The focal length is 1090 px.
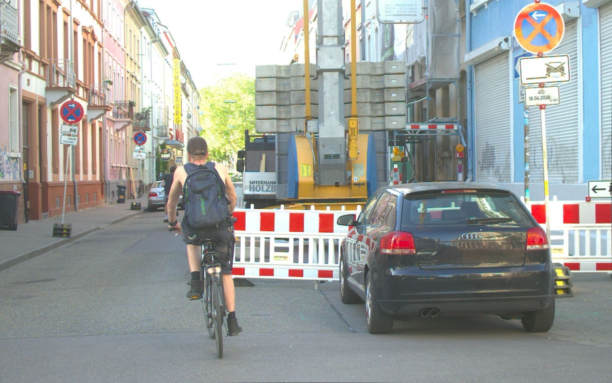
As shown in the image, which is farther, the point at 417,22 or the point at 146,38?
the point at 146,38

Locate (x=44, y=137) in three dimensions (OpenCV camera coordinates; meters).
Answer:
(-8.41, -1.60, 35.39)

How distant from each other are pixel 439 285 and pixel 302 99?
45.2 ft

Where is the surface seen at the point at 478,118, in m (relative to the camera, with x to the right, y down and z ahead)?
(4.03, -1.59, 25.21)

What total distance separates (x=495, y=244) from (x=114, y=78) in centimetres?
4555

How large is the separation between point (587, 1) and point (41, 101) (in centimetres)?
2209

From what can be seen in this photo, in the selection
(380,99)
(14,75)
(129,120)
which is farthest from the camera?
(129,120)

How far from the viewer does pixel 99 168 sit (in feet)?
158

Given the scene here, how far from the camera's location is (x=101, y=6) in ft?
163

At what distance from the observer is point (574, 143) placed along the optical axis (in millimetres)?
18090

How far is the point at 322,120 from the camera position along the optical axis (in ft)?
76.2

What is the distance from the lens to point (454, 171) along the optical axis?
28.8m

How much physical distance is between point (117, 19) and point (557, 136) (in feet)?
130

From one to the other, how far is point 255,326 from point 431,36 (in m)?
16.1

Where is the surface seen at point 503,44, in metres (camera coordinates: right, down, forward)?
(4.02, -2.86, 22.02)

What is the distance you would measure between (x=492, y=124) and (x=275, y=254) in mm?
6321

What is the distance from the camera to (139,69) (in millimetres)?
65250

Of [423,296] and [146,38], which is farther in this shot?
[146,38]

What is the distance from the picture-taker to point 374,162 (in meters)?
21.7

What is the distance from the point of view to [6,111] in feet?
97.7

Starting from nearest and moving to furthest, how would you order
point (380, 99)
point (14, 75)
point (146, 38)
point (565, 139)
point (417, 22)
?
point (565, 139), point (380, 99), point (417, 22), point (14, 75), point (146, 38)

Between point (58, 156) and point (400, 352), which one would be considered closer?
point (400, 352)

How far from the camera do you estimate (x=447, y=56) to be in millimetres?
29747
